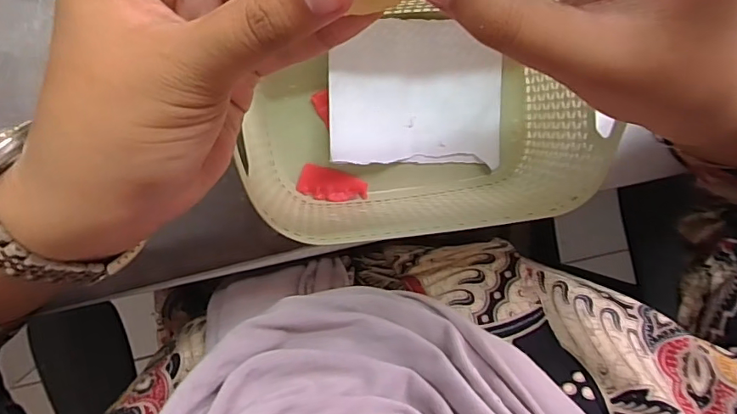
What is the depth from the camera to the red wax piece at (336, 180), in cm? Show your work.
Edges: (298, 178), (367, 192)
True size parallel to the image plane ~ 4.1 cm
Apparent size = sqrt((367 - 298)**2 + (192 - 178)**2) = 70 px
Focal length ~ 510 px
Depth = focal length * true size / apparent size = 510 * 4.1 / 70 = 29.9 cm
